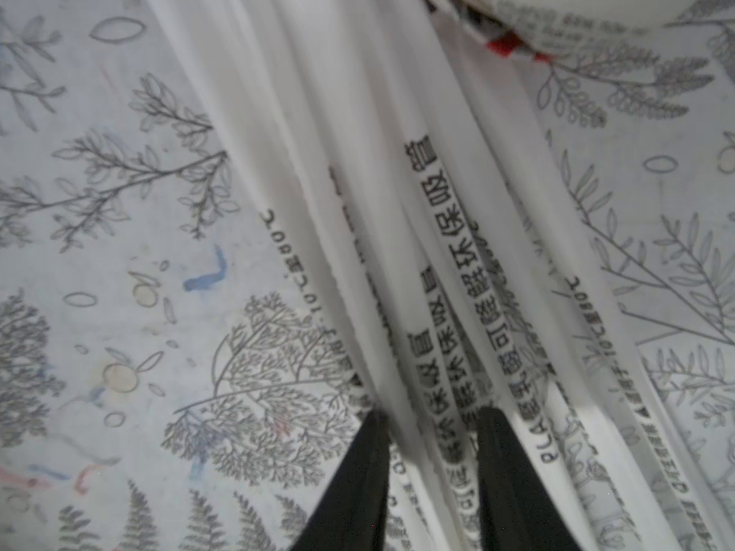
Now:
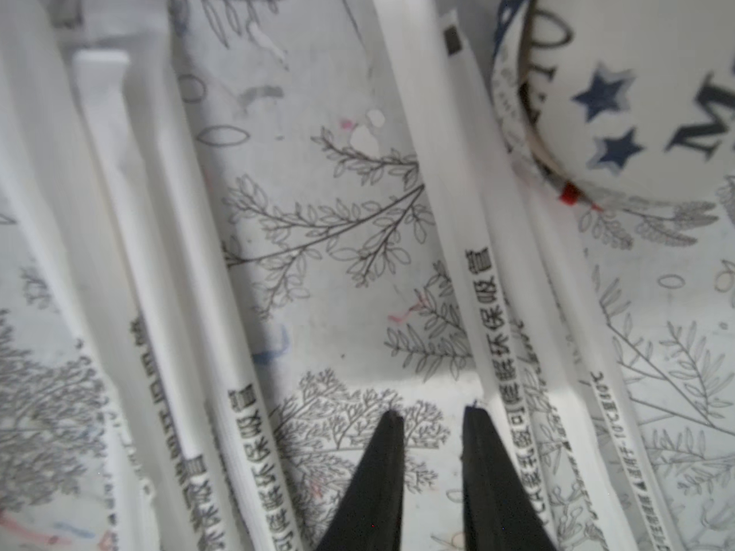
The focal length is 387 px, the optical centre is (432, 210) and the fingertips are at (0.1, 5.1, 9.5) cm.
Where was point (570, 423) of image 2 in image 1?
[549, 342]
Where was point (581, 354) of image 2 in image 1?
[554, 258]
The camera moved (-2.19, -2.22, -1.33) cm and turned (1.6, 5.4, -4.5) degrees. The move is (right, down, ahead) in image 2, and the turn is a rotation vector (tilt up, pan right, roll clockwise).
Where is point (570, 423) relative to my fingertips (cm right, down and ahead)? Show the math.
Match in image 1: (549, 342)
Lens distortion: small
With the camera's turn undone = (549, 342) rotated by (-1.6, -5.4, 4.5) degrees = (500, 358)
Shift in x = 500 - 570 = -70 px
Pixels from centre = 500 - 432 = 68 px
Depth = (focal length * move right - pixels from centre * move ahead) / shift = (387 * (-2.19) - 68 * (-1.33)) / (-70) = (-847.53 - (-90.44)) / (-70) = -757.09 / (-70) = 10.8 cm
Right of the camera ~ 3.9 cm
Down from the camera ~ 5.6 cm
From the fingertips = (right, down, depth) - fingertips = (3.9, 5.6, 10.8) - (0.1, 5.1, 9.5) = (3.8, 0.5, 1.3) cm
Would closing now pinch that exact spot? maybe
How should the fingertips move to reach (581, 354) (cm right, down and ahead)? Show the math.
Match in image 1: (554, 258)
Lens distortion: small
With the camera's turn undone = (554, 258) rotated by (-1.6, -5.4, 4.5) degrees = (511, 276)
Shift in y = 276 - 354 = -78 px
Pixels from centre = 276 - 210 = 66 px
Depth = (focal length * move down - pixels from centre * move ahead) / shift = (387 * (-2.22) - 66 * (-1.33)) / (-78) = (-859.14 - (-87.78)) / (-78) = -771.36 / (-78) = 9.9 cm
Right of the camera ~ 3.8 cm
Down from the camera ~ 3.4 cm
From the fingertips = (right, down, depth) - fingertips = (3.8, 3.4, 9.9) - (0.1, 5.1, 9.5) = (3.7, -1.7, 0.4) cm
Would closing now pinch that exact spot? maybe
